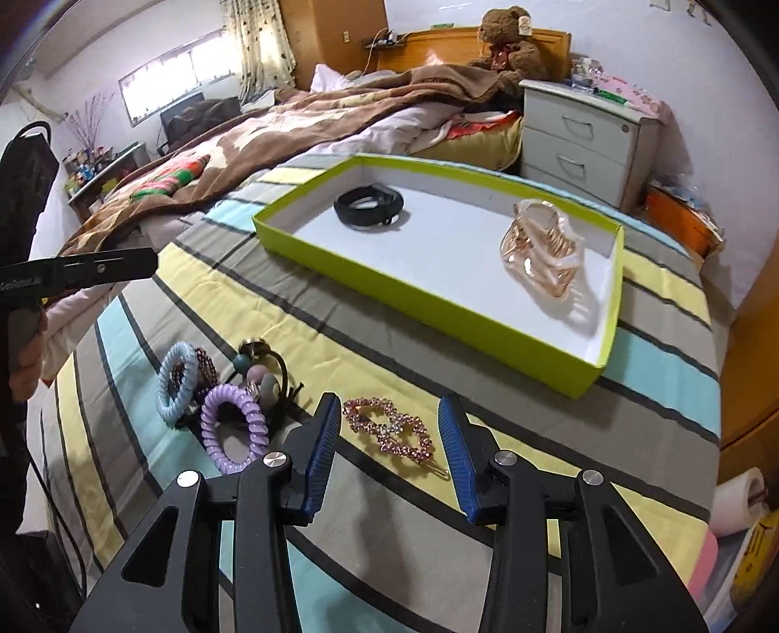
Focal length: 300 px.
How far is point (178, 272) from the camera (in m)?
0.264
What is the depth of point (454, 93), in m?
0.745
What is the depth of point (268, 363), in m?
0.174
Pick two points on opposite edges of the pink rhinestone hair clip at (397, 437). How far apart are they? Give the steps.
Real size ≈ 2.2 cm
Edge pixels: (388, 453), (411, 415)
Size in the image = √((411 − 388)² + (453 − 415)²) = 44 px
